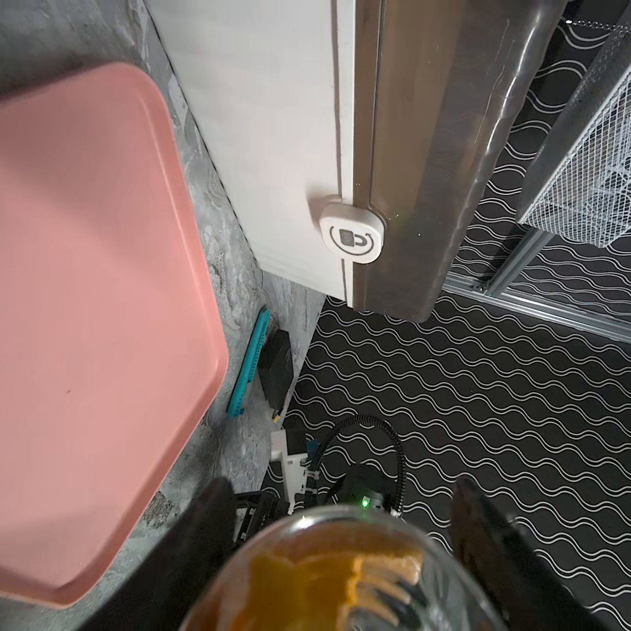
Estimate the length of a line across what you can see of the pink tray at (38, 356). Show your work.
Actual size ≈ 29.3 cm
Edges: (37, 89), (37, 601)
Size in pixels = 601 − 89 = 512 px
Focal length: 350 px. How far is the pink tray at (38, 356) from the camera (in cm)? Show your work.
Distance from the camera = focal length × actual size ÷ size in pixels = 350 × 29.3 ÷ 512 = 20.0 cm
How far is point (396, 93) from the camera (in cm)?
17.8
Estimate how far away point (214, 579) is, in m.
0.074
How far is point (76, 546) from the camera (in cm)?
26.4
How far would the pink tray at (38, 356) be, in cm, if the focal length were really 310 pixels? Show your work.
Distance from the camera = focal length × actual size ÷ size in pixels = 310 × 29.3 ÷ 512 = 17.7 cm
